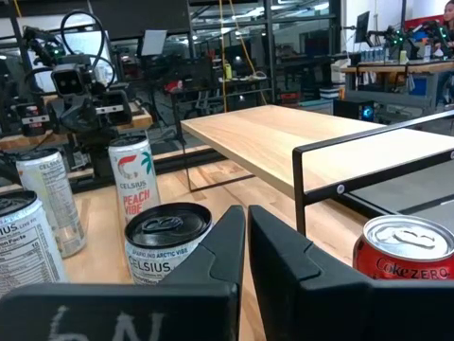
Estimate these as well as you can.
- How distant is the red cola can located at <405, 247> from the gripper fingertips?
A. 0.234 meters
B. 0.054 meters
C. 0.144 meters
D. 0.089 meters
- C
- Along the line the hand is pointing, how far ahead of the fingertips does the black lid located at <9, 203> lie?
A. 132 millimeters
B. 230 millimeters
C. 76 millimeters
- A
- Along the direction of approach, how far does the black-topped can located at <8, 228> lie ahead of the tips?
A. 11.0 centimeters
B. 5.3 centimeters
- A
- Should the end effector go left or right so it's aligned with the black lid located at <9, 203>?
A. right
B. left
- B
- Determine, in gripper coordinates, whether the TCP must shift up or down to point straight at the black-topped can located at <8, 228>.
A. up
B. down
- B
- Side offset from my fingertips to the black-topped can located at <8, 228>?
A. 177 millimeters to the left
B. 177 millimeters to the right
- A
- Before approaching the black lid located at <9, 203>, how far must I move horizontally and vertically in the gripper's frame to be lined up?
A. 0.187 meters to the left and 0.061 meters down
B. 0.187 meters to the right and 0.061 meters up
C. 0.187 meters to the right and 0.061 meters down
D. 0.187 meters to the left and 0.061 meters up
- A
